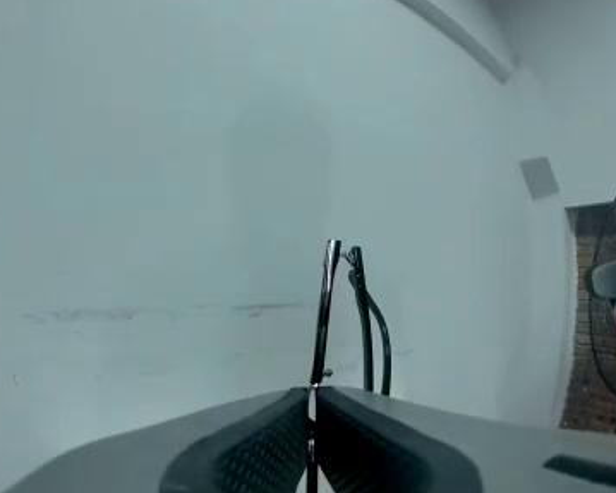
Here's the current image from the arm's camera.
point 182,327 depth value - 40.3 cm
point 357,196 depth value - 57.9 cm
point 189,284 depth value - 41.5 cm
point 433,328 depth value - 67.3 cm
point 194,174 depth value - 42.8 cm
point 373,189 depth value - 60.1 cm
